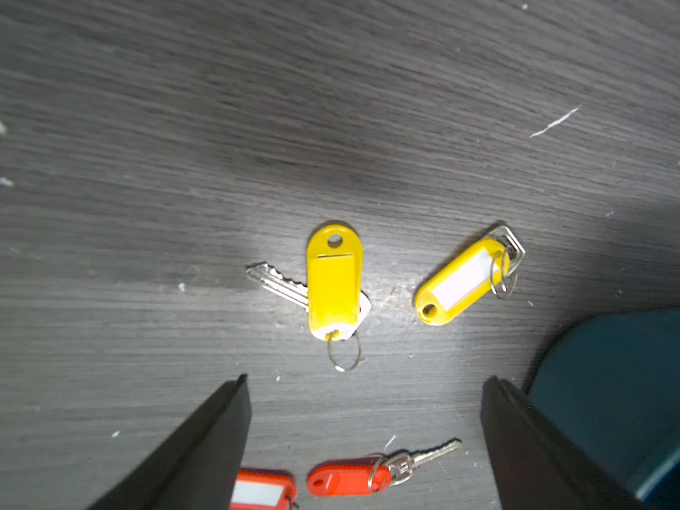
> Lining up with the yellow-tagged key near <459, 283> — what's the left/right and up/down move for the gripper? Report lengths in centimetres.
right by 4.6, up by 0.5
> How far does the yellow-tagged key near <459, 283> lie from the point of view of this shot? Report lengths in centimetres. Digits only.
13.9
